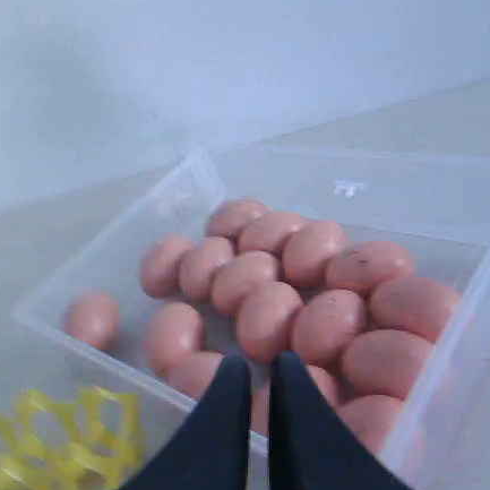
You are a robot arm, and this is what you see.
> How far must the end effector move forward until its tips are level with the eggs at [269, 319]?
8.5 in
> In which lateral direction, left or right, does the tray at [16, 455] sit relative to the gripper?
Left
> Along the approach direction, how far is the tray at [16, 455] past the fingertips?
7.3 in
> I need to line up with the eggs at [269, 319]. How far sideways?
Right 0.3 in
> Would the jaws have to travel up or down in the wrist-cam image to be aimed directly at the tray at [16, 455]?
Down
